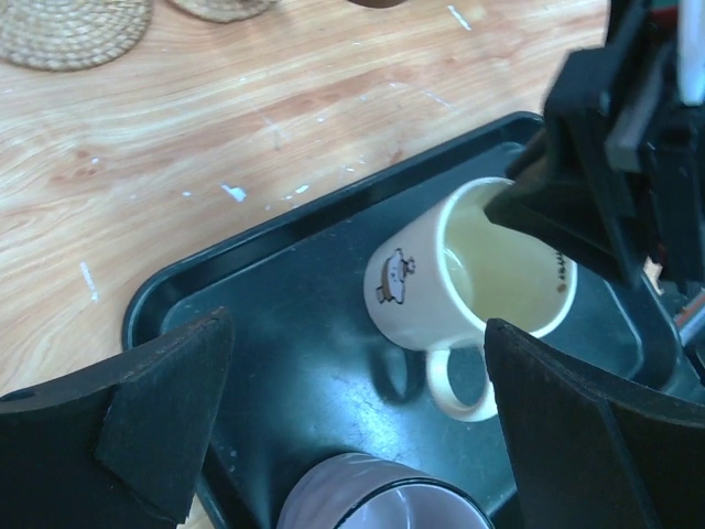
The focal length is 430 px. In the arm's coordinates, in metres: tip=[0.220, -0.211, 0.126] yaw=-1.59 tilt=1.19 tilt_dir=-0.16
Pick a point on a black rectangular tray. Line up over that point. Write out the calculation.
Black rectangular tray: pixel (320, 388)
Going straight down, the gripper lands at: (294, 351)
Error right in the picture ≈ 0.016 m
Error up in the picture ≈ -0.021 m
Picture right, in the arm's axes = (cos(yaw), sin(yaw)) = (cos(-1.59), sin(-1.59)) = (-0.019, -1.000)
Picture up, in the arm's axes = (-sin(yaw), cos(yaw)) = (1.000, -0.019)
Move = error right × picture right + error up × picture up = 0.016 × (-0.019, -1.000) + (-0.021) × (1.000, -0.019) = (-0.021, -0.016) m
New position = tip + move = (0.220, -0.211) + (-0.021, -0.016) = (0.199, -0.227) m
Distance to move = √((-0.021)² + (-0.016)²) = 0.026 m
Lined up before moving (within 0.02 m)? 0.026 ≥ 0.02, so no
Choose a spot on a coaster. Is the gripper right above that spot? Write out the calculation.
Coaster: pixel (55, 35)
Going straight down, the gripper lands at: (294, 351)
Error right in the picture ≈ -0.151 m
Error up in the picture ≈ 0.166 m
Picture right, in the arm's axes = (cos(yaw), sin(yaw)) = (cos(-1.59), sin(-1.59)) = (-0.019, -1.000)
Picture up, in the arm's axes = (-sin(yaw), cos(yaw)) = (1.000, -0.019)
Move = error right × picture right + error up × picture up = -0.151 × (-0.019, -1.000) + 0.166 × (1.000, -0.019) = (0.169, 0.148) m
New position = tip + move = (0.220, -0.211) + (0.169, 0.148) = (0.389, -0.063) m
Distance to move = √(0.169² + 0.148²) = 0.225 m
Lined up (within 0.02 m)? 0.225 ≥ 0.02, so no
